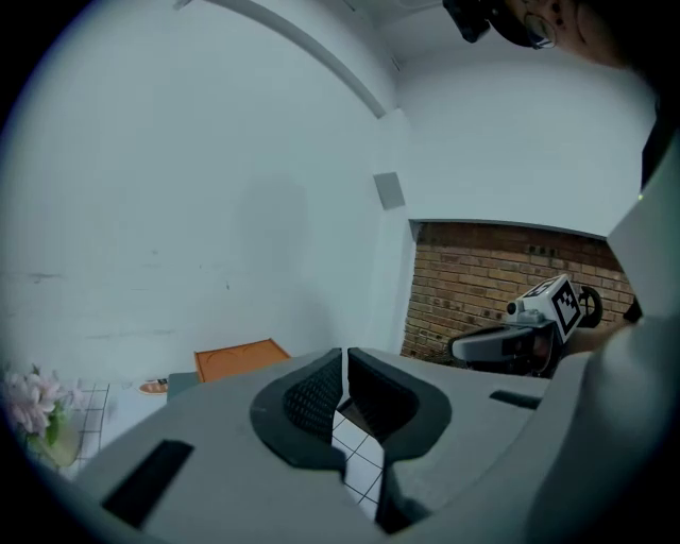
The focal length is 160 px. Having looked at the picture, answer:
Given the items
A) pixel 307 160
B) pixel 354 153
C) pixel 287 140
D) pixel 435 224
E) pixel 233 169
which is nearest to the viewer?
pixel 233 169

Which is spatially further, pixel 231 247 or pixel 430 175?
pixel 430 175

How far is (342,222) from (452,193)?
2.147 ft

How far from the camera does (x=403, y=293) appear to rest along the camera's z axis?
100.5cm

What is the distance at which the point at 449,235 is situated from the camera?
0.909m

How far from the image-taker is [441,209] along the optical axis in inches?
31.50

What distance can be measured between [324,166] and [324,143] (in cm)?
10.8

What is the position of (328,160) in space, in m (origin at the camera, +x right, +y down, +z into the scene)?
(-0.058, -0.480, 0.613)

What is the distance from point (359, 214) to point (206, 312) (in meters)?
0.779

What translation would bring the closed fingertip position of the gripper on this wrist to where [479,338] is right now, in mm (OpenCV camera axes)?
(148, 23, 32)

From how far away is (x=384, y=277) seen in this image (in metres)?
0.985

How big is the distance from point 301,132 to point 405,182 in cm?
66.1

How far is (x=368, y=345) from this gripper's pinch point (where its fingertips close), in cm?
106.0

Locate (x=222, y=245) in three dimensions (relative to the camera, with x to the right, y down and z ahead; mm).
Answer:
(-334, -72, 385)

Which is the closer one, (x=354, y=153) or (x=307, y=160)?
(x=307, y=160)

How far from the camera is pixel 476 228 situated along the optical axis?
0.798m

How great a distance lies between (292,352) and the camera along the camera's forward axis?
60.4cm

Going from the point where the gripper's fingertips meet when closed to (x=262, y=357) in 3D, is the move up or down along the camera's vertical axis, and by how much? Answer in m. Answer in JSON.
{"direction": "down", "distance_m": 0.192}

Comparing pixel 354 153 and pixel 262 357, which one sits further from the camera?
pixel 354 153

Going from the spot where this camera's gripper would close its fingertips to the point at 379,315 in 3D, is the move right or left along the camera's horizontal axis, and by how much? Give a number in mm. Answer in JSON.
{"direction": "right", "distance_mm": 234}

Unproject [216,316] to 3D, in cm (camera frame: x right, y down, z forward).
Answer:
(-36.6, 12.9, 38.7)

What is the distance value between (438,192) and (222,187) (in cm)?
102.3

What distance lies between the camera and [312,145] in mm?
540

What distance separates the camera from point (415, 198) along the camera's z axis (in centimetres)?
89.1

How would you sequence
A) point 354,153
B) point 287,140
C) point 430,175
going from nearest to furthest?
point 287,140 < point 354,153 < point 430,175

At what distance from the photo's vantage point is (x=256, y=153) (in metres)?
0.399

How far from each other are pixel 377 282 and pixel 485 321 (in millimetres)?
721
